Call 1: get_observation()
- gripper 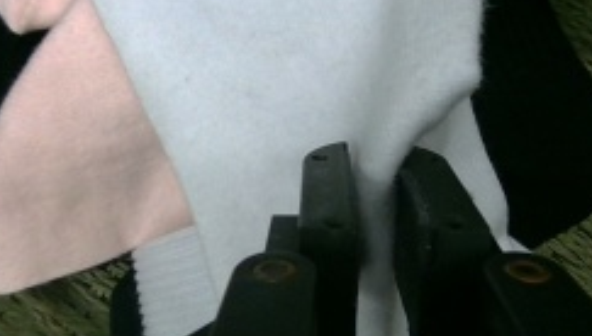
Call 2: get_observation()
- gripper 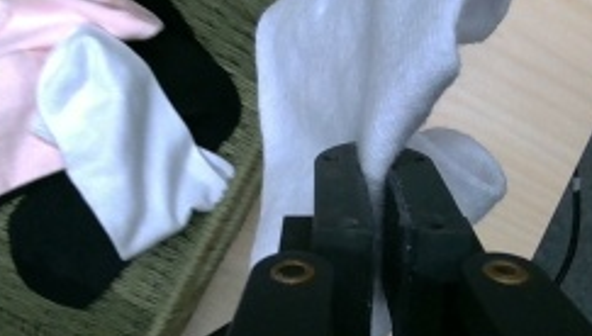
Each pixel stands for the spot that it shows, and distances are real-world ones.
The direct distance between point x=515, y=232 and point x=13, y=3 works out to 36cm.
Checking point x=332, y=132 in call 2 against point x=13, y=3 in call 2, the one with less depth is point x=332, y=132 in call 2.
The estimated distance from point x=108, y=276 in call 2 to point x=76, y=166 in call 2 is 8cm.
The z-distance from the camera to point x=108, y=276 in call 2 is 35cm.
